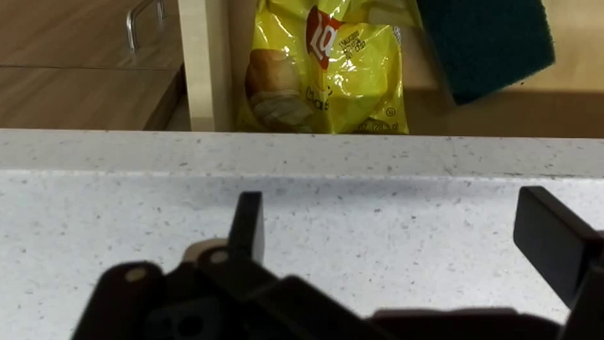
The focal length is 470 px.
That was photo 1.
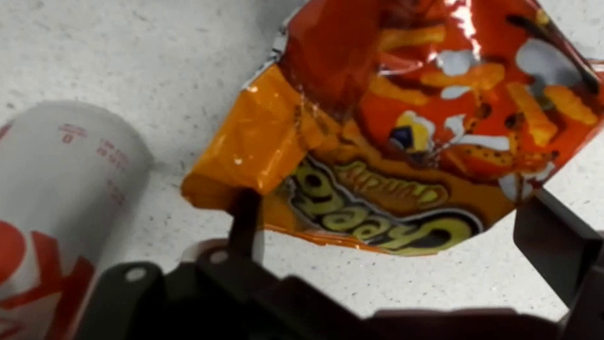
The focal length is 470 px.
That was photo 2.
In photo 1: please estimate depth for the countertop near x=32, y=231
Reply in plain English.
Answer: Around 21.1 cm.
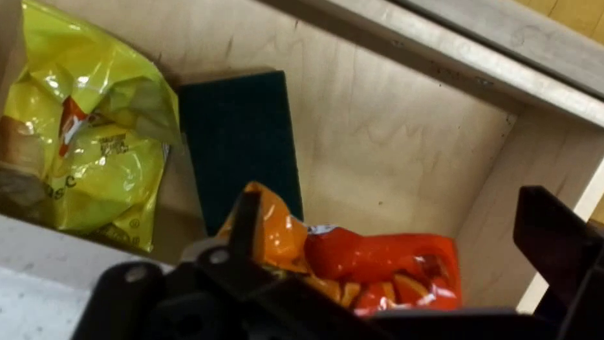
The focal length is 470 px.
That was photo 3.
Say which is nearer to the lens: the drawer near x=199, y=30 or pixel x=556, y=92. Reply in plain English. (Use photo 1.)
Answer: It's the drawer near x=199, y=30.
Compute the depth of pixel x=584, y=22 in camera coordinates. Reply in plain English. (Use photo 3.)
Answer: 106.1 cm.
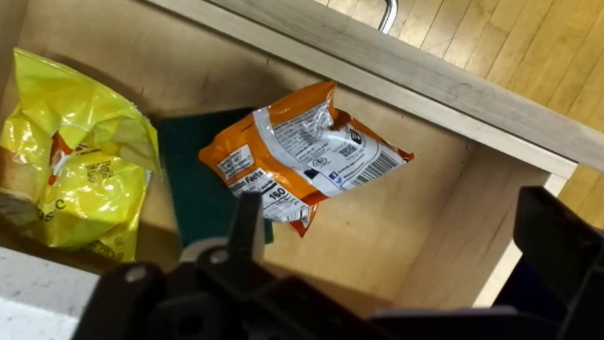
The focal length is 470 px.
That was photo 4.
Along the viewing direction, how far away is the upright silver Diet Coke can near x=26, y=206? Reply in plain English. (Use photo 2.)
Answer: Approximately 12.8 cm.
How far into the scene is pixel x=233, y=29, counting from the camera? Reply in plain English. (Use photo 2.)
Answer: Maybe 15.7 cm.
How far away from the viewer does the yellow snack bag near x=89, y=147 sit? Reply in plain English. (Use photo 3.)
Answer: 29.1 cm, roughly.
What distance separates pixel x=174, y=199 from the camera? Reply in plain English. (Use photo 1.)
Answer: Pixel x=174, y=199 sits about 20.1 cm away.
